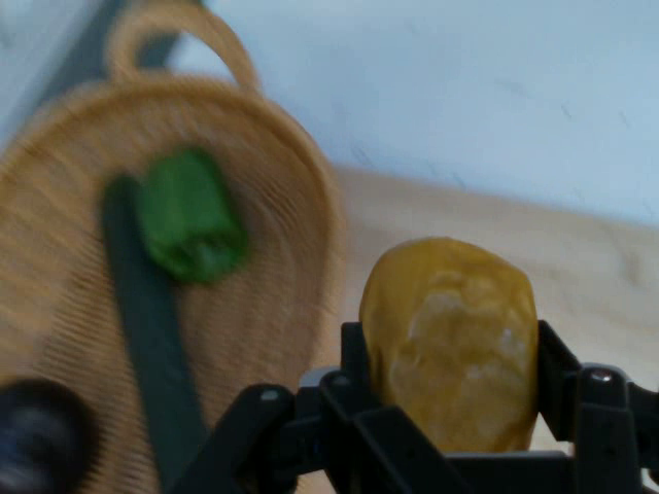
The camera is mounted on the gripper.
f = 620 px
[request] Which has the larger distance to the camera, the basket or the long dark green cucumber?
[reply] The basket sits farther back.
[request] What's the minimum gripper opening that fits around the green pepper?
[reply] Just about 2.6in.
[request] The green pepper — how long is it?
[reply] I'd put the green pepper at 3.7in.
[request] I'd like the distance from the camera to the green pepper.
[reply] Depth: 15.9in.
